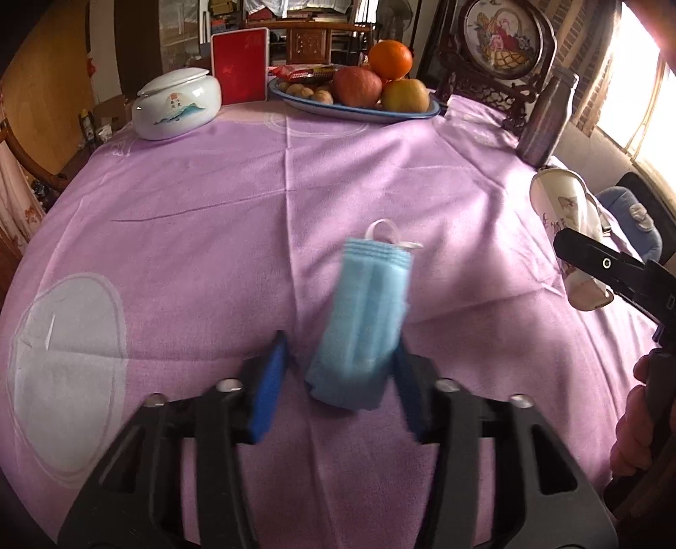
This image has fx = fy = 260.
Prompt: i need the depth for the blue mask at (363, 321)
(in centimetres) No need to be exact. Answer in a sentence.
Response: The blue mask at (363, 321) sits 10 centimetres from the camera.

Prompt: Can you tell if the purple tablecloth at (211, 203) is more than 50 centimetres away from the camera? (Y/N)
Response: N

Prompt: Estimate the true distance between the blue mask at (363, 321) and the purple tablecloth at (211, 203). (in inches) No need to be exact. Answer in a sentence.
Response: The direct distance between the blue mask at (363, 321) and the purple tablecloth at (211, 203) works out to 6 inches.

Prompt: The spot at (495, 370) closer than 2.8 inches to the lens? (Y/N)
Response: N

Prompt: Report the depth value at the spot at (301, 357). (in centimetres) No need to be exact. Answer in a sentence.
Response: Along the camera's viewing axis, the spot at (301, 357) is 12 centimetres out.

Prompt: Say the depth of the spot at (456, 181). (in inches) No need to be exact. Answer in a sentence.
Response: The z-distance from the camera to the spot at (456, 181) is 10 inches.

